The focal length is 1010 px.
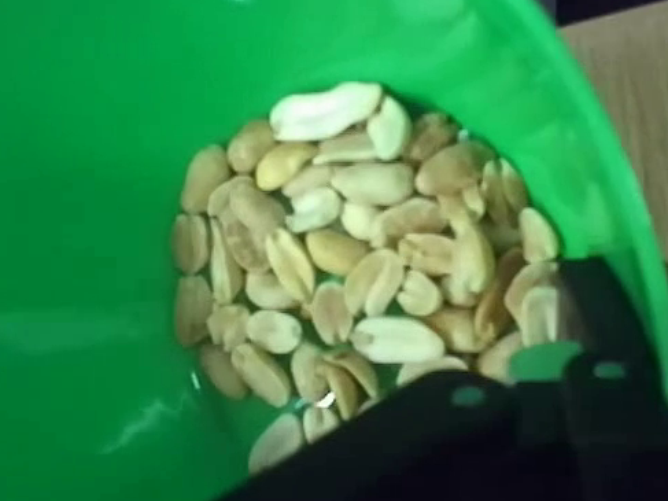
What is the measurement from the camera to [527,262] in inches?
7.89

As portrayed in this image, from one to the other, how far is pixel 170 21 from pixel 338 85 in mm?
37

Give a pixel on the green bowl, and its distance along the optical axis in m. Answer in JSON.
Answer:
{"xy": [21, 161], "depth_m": 0.214}

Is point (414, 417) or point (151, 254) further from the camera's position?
point (151, 254)

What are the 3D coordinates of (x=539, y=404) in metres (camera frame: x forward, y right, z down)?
(0.127, 0.026, 0.020)

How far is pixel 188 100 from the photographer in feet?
0.726

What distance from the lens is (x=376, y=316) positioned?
0.696ft

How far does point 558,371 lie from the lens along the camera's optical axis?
0.139 metres

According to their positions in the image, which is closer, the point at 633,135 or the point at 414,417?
the point at 414,417

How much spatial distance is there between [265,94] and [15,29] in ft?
0.177

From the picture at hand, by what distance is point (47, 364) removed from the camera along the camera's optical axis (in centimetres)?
23.3

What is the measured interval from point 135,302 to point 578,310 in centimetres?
12.7

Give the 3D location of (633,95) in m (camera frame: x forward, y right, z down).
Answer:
(0.213, 0.065, -0.034)

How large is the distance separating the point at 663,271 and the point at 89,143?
0.453 feet

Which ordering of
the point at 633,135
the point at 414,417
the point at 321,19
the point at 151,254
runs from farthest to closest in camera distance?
the point at 151,254 > the point at 633,135 > the point at 321,19 > the point at 414,417

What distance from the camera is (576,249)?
0.626 ft

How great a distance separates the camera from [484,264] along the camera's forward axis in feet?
0.653

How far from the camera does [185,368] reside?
25.0 cm
